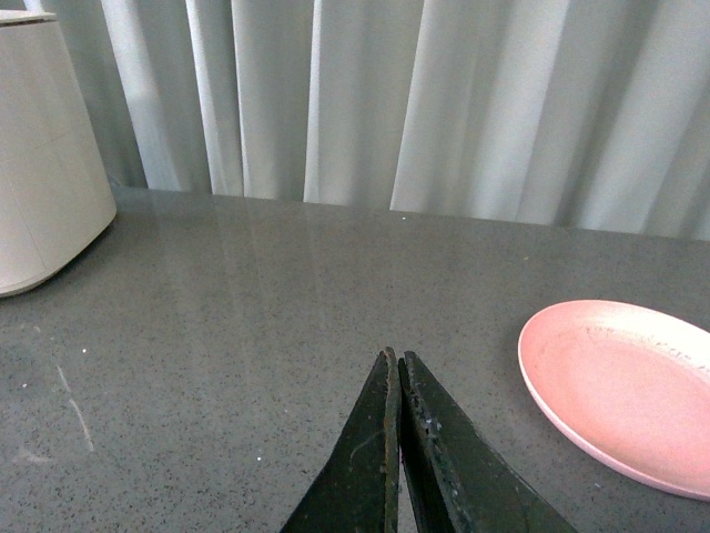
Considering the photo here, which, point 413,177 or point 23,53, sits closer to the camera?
point 23,53

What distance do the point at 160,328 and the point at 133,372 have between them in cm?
6.9

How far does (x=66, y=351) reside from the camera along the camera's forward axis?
45.0 centimetres

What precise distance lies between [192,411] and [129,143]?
60.4cm

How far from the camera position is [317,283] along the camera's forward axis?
1.836 feet

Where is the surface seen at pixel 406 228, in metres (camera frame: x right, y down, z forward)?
(0.082, -0.071, 0.700)

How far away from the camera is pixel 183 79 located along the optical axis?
706mm

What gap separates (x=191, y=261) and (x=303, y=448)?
0.351 m

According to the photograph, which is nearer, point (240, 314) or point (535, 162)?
point (240, 314)

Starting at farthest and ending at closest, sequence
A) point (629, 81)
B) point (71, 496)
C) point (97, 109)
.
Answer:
point (97, 109) > point (629, 81) > point (71, 496)

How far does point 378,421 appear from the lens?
75 millimetres

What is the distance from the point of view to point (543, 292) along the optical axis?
0.542 m

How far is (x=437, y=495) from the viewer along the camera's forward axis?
0.224 ft

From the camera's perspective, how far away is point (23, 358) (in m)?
0.440

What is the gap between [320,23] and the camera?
578mm

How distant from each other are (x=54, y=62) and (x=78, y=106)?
6.1cm

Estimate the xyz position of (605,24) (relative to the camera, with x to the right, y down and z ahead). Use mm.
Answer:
(315, -312, 551)

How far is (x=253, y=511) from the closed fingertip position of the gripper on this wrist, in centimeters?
26.4

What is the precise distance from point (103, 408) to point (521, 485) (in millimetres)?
415

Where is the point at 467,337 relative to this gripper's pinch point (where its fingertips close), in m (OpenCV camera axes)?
(0.112, 0.047, 0.370)

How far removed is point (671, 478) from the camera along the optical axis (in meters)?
0.328

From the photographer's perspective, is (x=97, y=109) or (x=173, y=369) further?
(x=97, y=109)

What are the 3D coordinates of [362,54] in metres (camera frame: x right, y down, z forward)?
(0.011, -0.305, 0.617)

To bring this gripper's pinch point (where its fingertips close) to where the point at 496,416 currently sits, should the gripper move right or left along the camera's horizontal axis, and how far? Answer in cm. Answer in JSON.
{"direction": "right", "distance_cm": 11.4}

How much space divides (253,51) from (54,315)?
0.431 m

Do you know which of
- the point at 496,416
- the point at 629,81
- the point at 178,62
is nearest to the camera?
the point at 496,416

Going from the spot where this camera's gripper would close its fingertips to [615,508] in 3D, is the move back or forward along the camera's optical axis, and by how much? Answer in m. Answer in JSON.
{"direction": "forward", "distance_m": 0.209}
